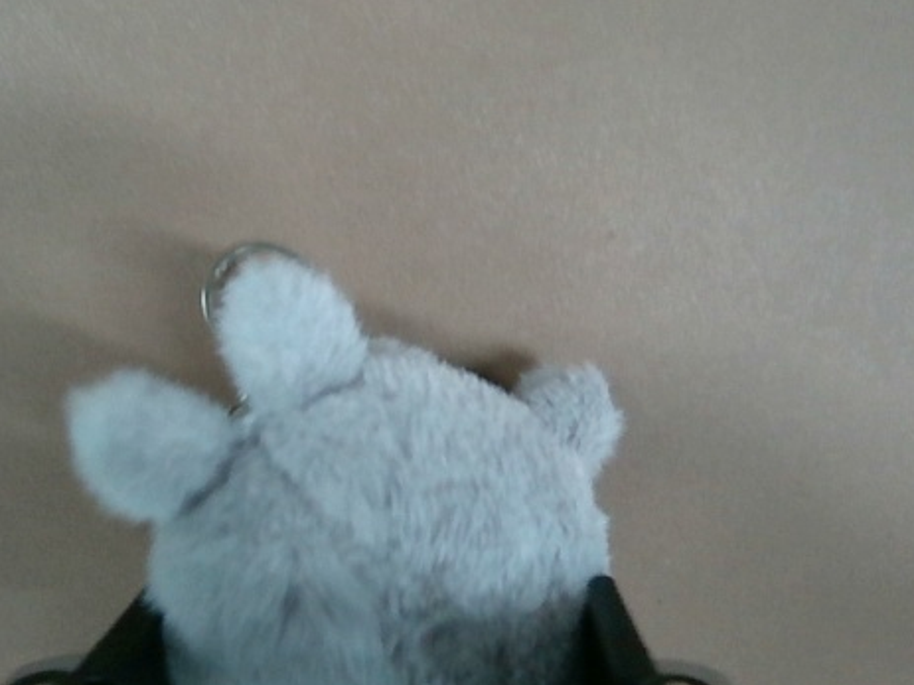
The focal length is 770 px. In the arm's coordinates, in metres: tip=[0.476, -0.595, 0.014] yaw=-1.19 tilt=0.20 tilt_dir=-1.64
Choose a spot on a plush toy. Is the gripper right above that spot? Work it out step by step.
Plush toy: at (380, 533)
Going straight down, the gripper lands at: (384, 629)
Gap right in the image ≈ -0.004 m
Gap up in the image ≈ 0.036 m
Image right, in the arm's axes = (cos(yaw), sin(yaw)) = (cos(-1.19), sin(-1.19)) = (0.372, -0.928)
Image up, in the arm's axes = (-sin(yaw), cos(yaw)) = (0.928, 0.372)
Move = gap right * image right + gap up * image up = -0.004 * (0.372, -0.928) + 0.036 * (0.928, 0.372) = (0.032, 0.017) m
Target = tip + move = (0.476, -0.595) + (0.032, 0.017) = (0.508, -0.578) m
Length of the move = sqrt(0.032^2 + 0.017^2) = 0.036 m
Lined up (within 0.02 m)? 0.036 >= 0.02, so no
